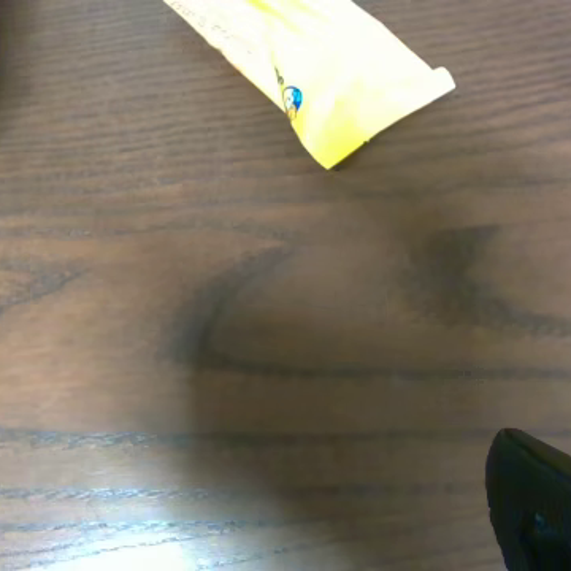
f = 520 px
> The small yellow packet at [322, 57] is on the left or the right of the end effector?
Right.
> To line the tool tip up with the small yellow packet at [322, 57], do you move up or down in the image?
Up.
> What is the projected distance from the fingertips to the small yellow packet at [322, 57] along the approach direction? A rough figure will do.
0.13 m.
